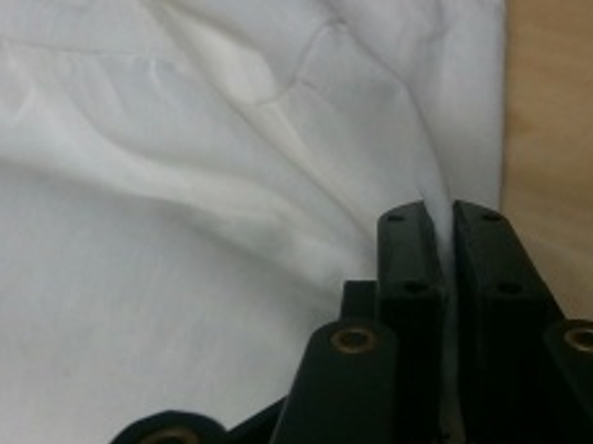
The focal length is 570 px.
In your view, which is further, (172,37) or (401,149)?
(172,37)

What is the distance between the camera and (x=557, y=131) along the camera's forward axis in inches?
4.78

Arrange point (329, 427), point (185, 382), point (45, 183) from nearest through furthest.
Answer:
point (329, 427) < point (185, 382) < point (45, 183)

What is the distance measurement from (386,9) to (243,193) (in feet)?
0.200

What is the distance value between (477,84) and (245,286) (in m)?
0.065

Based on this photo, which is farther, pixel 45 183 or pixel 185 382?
pixel 45 183

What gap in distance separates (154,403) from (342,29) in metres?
0.091

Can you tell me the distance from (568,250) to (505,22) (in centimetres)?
6.3

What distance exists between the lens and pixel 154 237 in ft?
0.389

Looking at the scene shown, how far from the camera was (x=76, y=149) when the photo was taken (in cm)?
14.4

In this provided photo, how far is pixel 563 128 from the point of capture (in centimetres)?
12.1

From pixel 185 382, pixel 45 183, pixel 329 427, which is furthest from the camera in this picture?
pixel 45 183

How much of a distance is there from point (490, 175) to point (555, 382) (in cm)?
5.4

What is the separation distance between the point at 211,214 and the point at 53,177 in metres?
0.045

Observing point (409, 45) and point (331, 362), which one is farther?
point (409, 45)

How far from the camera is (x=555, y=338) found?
6.6cm

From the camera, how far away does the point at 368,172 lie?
0.356ft

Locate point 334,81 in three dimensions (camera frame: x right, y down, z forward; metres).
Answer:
(0.009, -0.031, 0.125)

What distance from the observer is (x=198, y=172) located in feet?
0.414

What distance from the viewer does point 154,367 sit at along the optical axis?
103 millimetres

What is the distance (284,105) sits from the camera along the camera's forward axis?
5.04 inches

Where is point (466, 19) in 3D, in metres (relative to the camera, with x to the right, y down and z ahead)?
(0.041, -0.049, 0.131)

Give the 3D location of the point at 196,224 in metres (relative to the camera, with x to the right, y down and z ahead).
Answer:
(-0.020, 0.001, 0.118)
